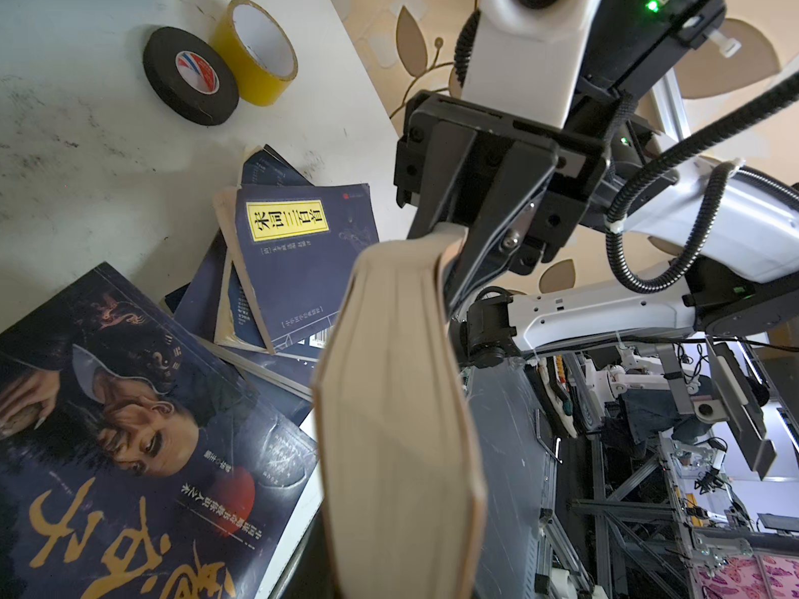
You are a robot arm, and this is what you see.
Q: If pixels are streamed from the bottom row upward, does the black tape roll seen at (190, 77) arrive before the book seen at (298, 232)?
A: no
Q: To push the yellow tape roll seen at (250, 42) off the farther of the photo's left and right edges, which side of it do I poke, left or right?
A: left
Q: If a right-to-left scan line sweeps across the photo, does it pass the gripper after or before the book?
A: before
